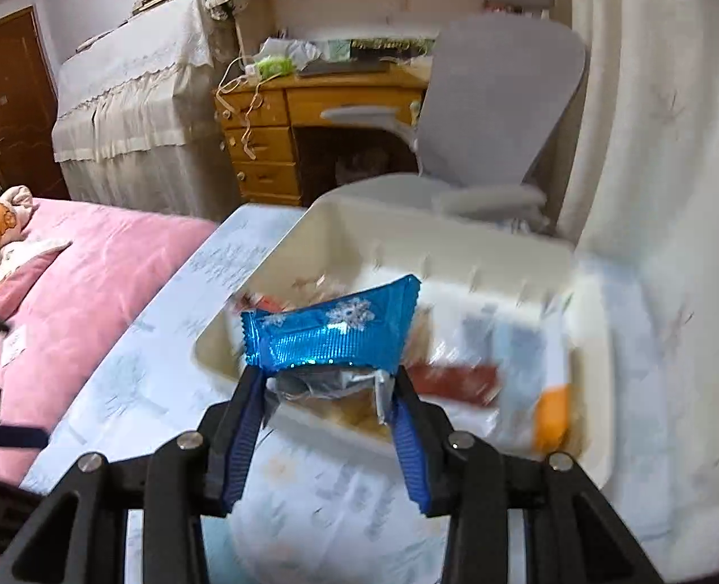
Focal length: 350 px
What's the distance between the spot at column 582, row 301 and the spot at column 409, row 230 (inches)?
approximately 8.0 inches

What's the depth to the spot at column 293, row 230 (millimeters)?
approximately 355 millimeters

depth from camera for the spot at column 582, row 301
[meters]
approximately 0.296 meters

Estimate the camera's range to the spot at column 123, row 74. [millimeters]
approximately 1166 millimeters

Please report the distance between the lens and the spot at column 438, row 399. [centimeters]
approximately 23.2 centimeters

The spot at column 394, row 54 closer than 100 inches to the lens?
yes

